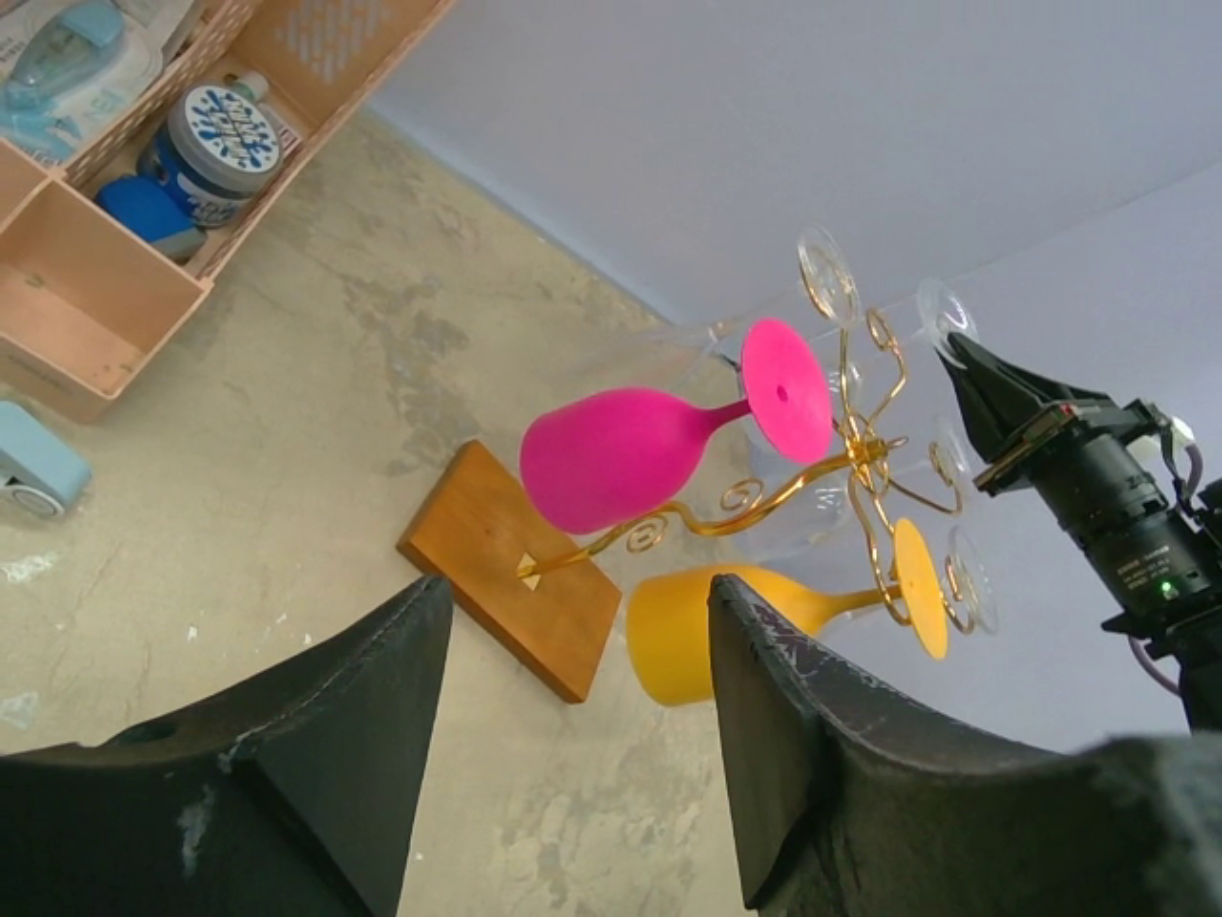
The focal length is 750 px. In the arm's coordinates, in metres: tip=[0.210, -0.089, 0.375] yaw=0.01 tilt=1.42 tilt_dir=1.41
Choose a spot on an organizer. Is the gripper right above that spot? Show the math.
Organizer: at (96, 300)
Spot straight below the gripper: (27, 760)
Error right in the image ≈ -0.053 m, after correcting for the viewing angle (in raw pixels, the point is right of the landing spot)
Error up in the image ≈ 0.240 m
Image right, in the arm's axes = (cos(yaw), sin(yaw)) = (cos(0.01), sin(0.01)) = (1.000, 0.010)
Image up, in the arm's axes = (-sin(yaw), cos(yaw)) = (-0.010, 1.000)
Move = error right × image right + error up × image up = -0.053 × (1.000, 0.010) + 0.240 × (-0.010, 1.000) = (-0.055, 0.239) m
Goal = tip + move = (0.210, -0.089) + (-0.055, 0.239) = (0.155, 0.150) m
Length of the move = √((-0.055)² + 0.239²) = 0.245 m
Lined up (within 0.02 m)? 0.245 ≥ 0.02, so no
